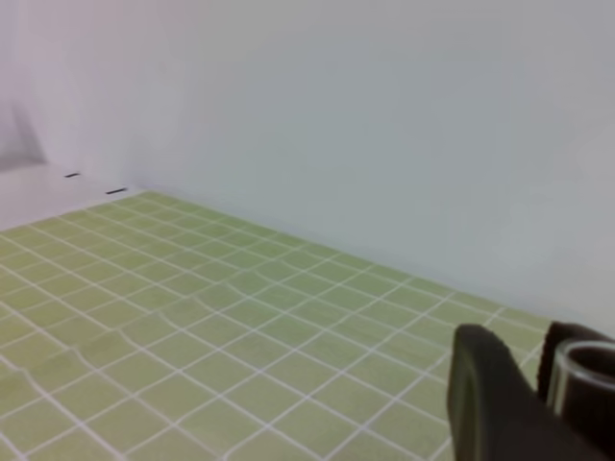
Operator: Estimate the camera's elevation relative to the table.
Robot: 24.7 cm
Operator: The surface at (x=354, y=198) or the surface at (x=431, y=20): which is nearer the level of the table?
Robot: The surface at (x=354, y=198)
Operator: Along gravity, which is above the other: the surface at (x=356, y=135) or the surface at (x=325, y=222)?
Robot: The surface at (x=356, y=135)
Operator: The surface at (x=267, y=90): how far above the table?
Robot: 16.7 cm
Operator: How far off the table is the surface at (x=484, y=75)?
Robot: 19.6 cm
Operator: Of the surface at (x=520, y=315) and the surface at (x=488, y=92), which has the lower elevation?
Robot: The surface at (x=520, y=315)
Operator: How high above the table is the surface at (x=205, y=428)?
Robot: 0.0 cm
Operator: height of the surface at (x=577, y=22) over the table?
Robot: 23.8 cm
